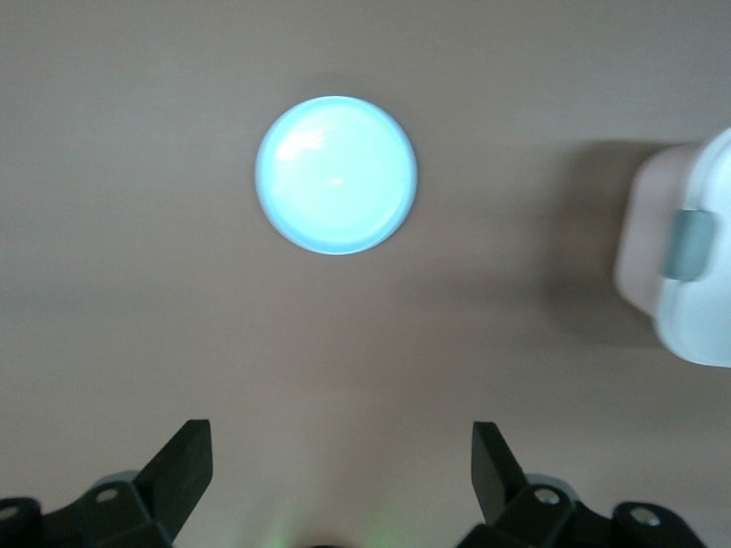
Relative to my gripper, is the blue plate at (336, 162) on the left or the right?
left
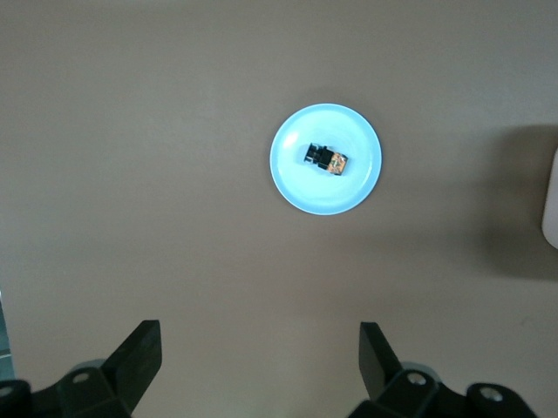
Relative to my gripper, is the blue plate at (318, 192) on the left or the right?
right
